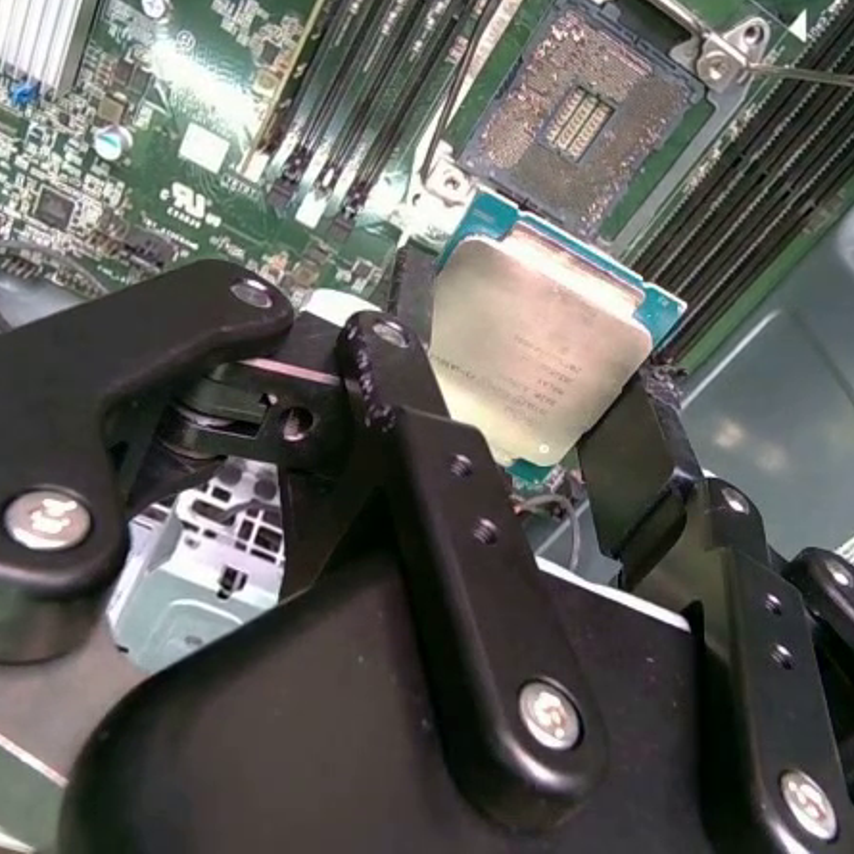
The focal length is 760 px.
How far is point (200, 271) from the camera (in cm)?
10.2
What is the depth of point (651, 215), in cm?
24.6
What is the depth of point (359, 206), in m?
0.247
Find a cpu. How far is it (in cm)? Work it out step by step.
Pixel: (536, 361)
Edges: (433, 284), (617, 396)
Size in pixels = sqrt((617 - 433)**2 + (396 - 284)**2) = 215 px
Real size ~ 4.2 cm
Depth = focal length * real size / size in pixels = 760 * 4.2 / 215 = 14.8 cm
